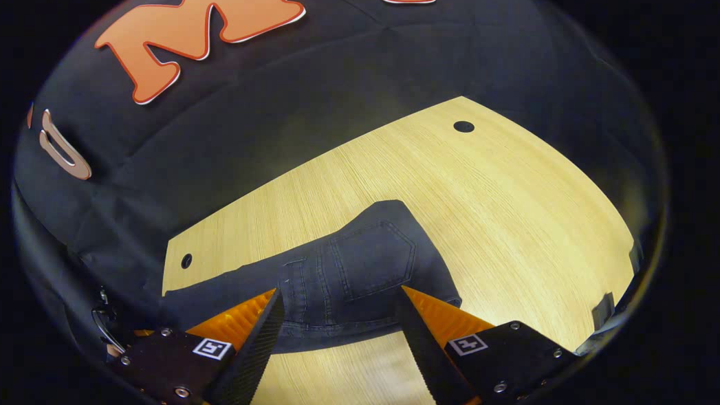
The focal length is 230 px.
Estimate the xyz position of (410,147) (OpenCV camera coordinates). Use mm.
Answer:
(115, -138, 473)

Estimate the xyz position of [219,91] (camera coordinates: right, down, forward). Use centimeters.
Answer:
(-23.9, -22.4, 28.2)

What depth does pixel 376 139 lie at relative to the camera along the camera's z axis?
51.9cm

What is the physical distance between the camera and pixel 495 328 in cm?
7.6

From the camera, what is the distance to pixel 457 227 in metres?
0.327

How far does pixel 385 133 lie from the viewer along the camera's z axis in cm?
52.2

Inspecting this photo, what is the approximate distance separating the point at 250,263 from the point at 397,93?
53.5cm

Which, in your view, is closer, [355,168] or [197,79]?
[197,79]

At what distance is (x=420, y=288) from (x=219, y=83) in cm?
47.2

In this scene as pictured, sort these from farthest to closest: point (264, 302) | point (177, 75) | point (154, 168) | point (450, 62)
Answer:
point (450, 62) → point (154, 168) → point (177, 75) → point (264, 302)

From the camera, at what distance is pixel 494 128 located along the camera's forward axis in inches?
17.15

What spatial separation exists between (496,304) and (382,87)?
0.506 m

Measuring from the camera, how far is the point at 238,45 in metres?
0.225

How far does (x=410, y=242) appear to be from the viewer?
11.85 inches

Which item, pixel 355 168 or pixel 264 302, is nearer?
pixel 264 302

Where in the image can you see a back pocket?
(373, 258)

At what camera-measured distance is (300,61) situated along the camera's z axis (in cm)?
30.6

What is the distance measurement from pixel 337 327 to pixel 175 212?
0.541 m
